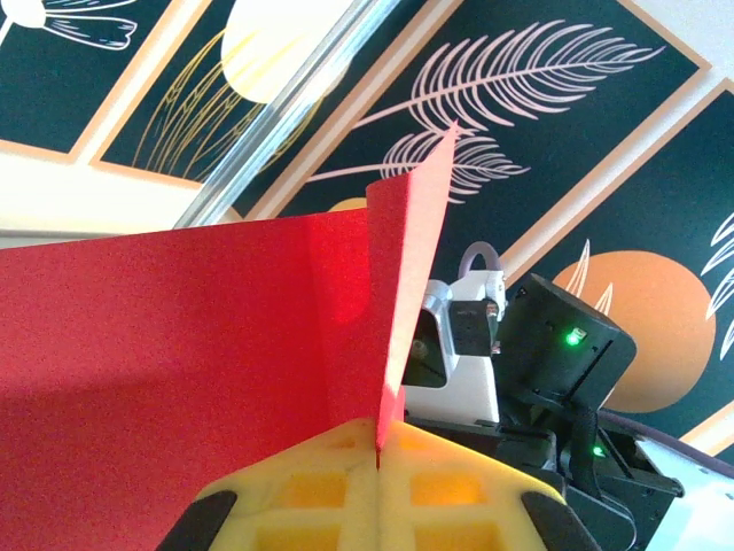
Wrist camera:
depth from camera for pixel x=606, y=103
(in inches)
25
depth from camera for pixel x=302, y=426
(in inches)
6
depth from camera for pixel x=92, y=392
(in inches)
6
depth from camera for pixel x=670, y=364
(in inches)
25
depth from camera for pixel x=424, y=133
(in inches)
28
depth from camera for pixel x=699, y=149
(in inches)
24
